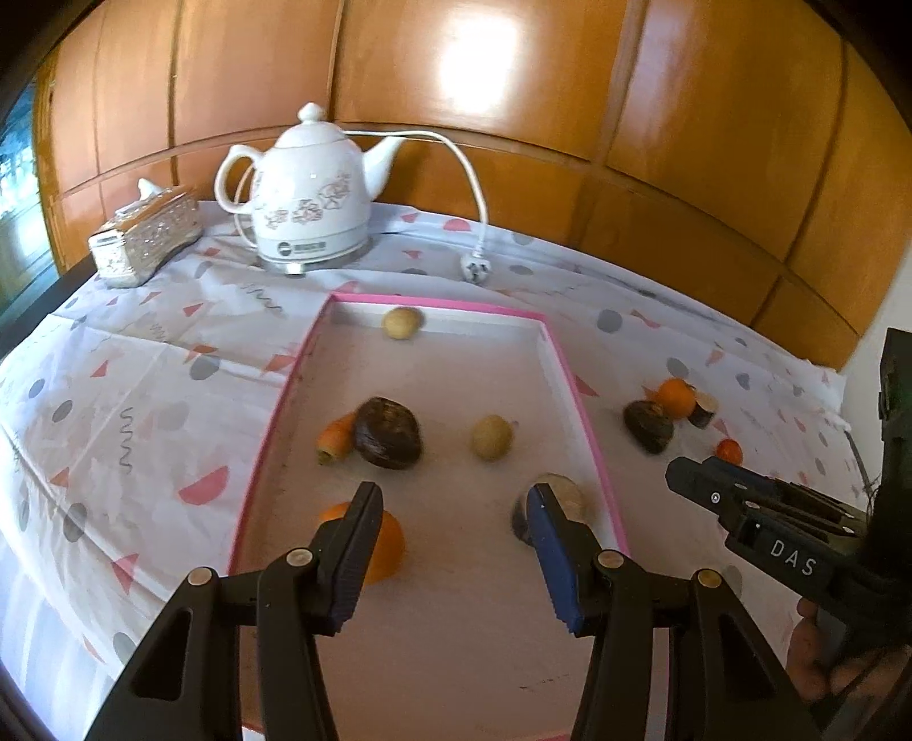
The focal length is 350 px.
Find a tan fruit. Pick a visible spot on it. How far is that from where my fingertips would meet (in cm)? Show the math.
Where the fingertips would meet: pixel (452, 487), depth: about 13.1 cm
Tan fruit: pixel (402, 323), depth: about 27.2 cm
Forward = object depth - fingertip depth = 27.2 - 13.1 = 14.1 cm
Right of the fingertips: about -4.0 cm
Down from the fingertips: about -9.3 cm
Total distance = sqrt(forward^2 + right^2 + down^2) = sqrt(14.1^2 + (-4.0)^2 + (-9.3)^2) = 17.4 cm
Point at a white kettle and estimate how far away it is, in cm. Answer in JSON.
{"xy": [310, 199], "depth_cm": 29.9}
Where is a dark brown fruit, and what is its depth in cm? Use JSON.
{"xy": [389, 432], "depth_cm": 18.2}
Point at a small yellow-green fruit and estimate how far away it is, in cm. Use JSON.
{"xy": [491, 437], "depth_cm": 20.4}
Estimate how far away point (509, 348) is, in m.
0.295
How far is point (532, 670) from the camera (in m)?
0.129
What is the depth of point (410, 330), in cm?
27.7
